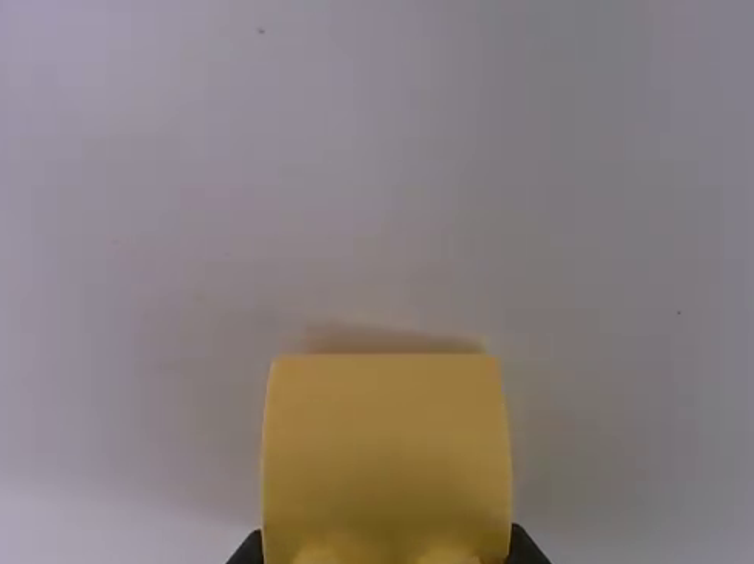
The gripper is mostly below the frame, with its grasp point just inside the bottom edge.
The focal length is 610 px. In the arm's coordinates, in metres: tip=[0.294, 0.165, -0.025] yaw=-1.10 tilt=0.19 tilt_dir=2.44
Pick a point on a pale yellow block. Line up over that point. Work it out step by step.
Pale yellow block: at (386, 459)
Spot straight below the gripper: (383, 561)
Offset right in the picture: about 0.002 m
Offset up in the picture: about 0.027 m
Picture right, in the arm's axes = (cos(yaw), sin(yaw)) = (cos(-1.10), sin(-1.10)) = (0.454, -0.891)
Picture up, in the arm's axes = (-sin(yaw), cos(yaw)) = (0.891, 0.454)
Move = offset right * picture right + offset up * picture up = 0.002 * (0.454, -0.891) + 0.027 * (0.891, 0.454) = (0.025, 0.010) m
New position = tip + move = (0.294, 0.165) + (0.025, 0.010) = (0.319, 0.175) m
Length of the move = sqrt(0.025^2 + 0.010^2) = 0.027 m
Lined up before moving (within 0.02 m)? 0.027 >= 0.02, so no
